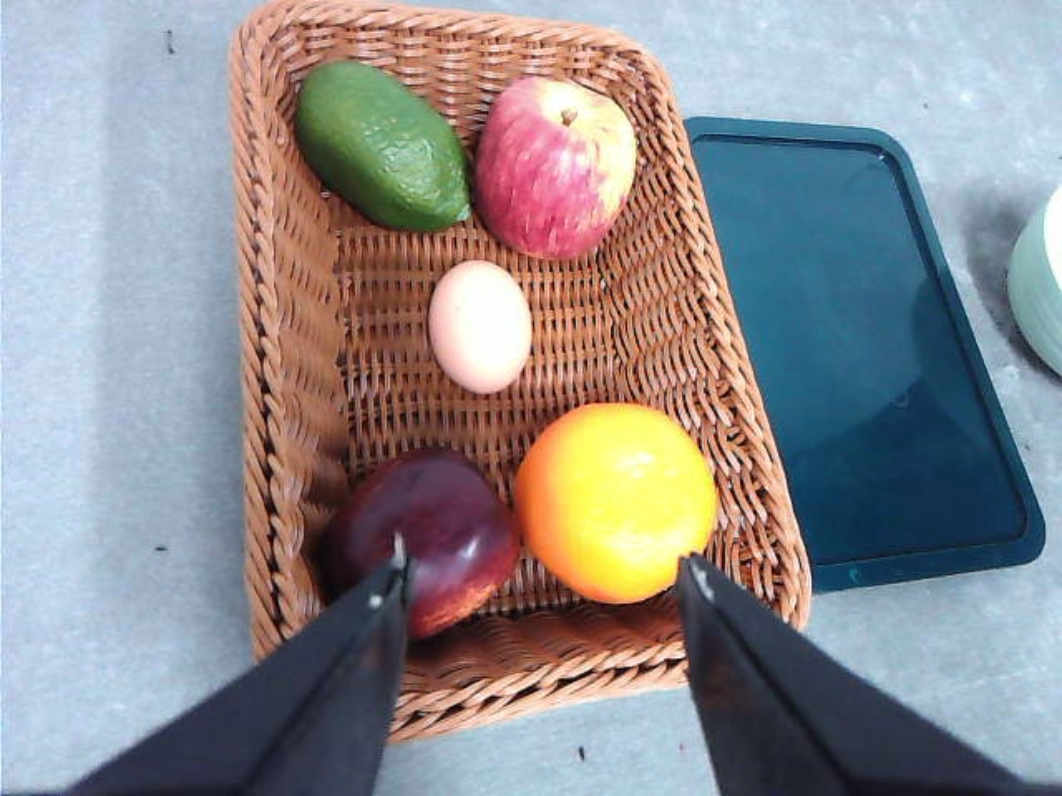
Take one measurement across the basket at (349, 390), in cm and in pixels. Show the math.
True size ≈ 19.7 cm
Opposite edges: (241, 330), (730, 302)
Size in the image = √((730 − 241)² + (330 − 302)²) = 490 px
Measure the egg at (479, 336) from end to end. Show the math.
True size ≈ 5.7 cm
Opposite edges: (479, 261), (479, 393)
Size in the image = 393 − 261 = 132 px
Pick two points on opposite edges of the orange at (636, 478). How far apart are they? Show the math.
True size ≈ 7.3 cm
Opposite edges: (548, 567), (684, 431)
Size in the image = √((684 − 548)² + (567 − 431)²) = 192 px
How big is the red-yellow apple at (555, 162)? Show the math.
True size ≈ 7.6 cm
Opposite edges: (522, 251), (583, 88)
Size in the image = √((583 − 522)² + (251 − 88)²) = 174 px
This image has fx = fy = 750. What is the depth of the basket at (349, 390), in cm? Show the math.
Distance from the camera = focal length × true size / size in the image = 750 × 19.7 / 490 = 30.2 cm
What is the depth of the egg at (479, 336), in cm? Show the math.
Distance from the camera = focal length × true size / size in the image = 750 × 5.7 / 132 = 32.4 cm
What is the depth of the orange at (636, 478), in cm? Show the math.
Distance from the camera = focal length × true size / size in the image = 750 × 7.3 / 192 = 28.5 cm
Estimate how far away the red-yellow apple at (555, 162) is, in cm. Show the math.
Distance from the camera = focal length × true size / size in the image = 750 × 7.6 / 174 = 32.8 cm
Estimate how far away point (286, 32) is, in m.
0.32
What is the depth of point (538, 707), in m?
0.24
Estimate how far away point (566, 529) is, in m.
0.27
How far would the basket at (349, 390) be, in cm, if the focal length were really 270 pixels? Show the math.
Distance from the camera = focal length × true size / size in the image = 270 × 19.7 / 490 = 10.9 cm
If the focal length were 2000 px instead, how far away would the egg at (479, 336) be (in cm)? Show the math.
Distance from the camera = focal length × true size / size in the image = 2000 × 5.7 / 132 = 86.4 cm
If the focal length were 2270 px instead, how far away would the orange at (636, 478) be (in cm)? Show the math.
Distance from the camera = focal length × true size / size in the image = 2270 × 7.3 / 192 = 86.3 cm
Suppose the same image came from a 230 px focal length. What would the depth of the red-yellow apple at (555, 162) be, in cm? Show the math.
Distance from the camera = focal length × true size / size in the image = 230 × 7.6 / 174 = 10.0 cm
